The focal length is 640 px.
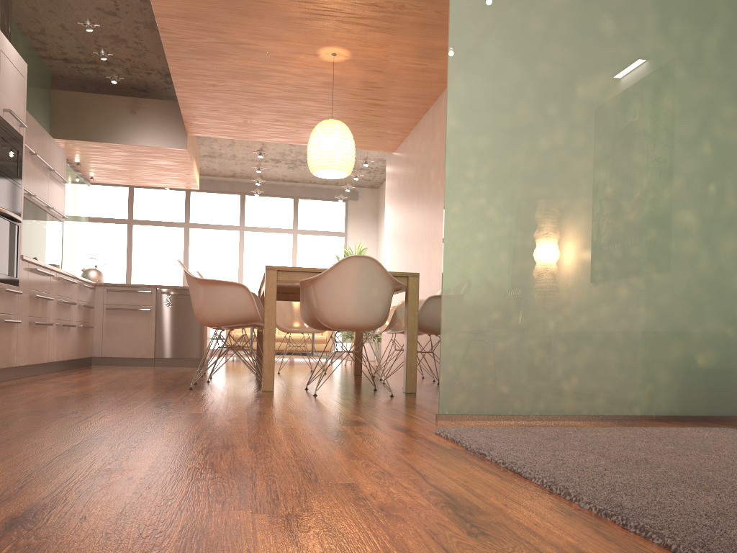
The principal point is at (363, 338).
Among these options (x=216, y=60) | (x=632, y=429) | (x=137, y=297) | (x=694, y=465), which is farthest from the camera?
(x=137, y=297)

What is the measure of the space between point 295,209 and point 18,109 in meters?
8.05

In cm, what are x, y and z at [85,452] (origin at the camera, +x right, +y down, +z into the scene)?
(-80, 33, 182)

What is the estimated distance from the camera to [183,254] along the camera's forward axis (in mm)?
11984

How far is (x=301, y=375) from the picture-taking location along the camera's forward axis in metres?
6.05

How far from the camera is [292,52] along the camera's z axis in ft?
17.8

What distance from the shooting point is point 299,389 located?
14.1ft

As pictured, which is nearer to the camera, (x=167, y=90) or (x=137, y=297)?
(x=137, y=297)

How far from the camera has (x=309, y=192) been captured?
40.7 ft

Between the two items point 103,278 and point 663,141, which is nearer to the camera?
point 663,141

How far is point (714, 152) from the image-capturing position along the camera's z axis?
3.06 metres

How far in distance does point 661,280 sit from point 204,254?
10172mm

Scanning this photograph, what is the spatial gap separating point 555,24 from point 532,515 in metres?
2.48

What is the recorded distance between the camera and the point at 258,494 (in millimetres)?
1386

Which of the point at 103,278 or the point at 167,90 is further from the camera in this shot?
the point at 167,90

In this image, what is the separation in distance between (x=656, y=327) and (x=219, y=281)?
101 inches

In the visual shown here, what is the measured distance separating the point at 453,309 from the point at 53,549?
2071 millimetres

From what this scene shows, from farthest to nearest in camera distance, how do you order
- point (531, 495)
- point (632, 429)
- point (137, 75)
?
point (137, 75)
point (632, 429)
point (531, 495)

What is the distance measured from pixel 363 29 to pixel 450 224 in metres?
2.93

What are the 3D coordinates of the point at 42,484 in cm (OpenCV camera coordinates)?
(-72, 33, 142)

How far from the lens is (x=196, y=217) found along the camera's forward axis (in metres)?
12.0

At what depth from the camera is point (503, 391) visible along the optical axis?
286 centimetres

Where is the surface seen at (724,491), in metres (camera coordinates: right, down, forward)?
(0.82, 0.35, 1.45)
